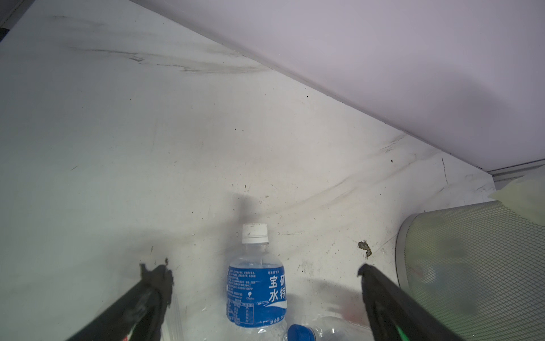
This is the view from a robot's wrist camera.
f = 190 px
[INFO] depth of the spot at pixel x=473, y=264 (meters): 0.266
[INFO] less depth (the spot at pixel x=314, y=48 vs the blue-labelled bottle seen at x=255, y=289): blue-labelled bottle seen at x=255, y=289
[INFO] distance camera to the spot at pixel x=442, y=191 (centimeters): 47.3
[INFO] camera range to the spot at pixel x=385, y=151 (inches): 16.7
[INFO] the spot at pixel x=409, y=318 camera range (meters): 0.065
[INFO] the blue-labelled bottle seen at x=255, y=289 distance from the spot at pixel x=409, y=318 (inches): 5.8
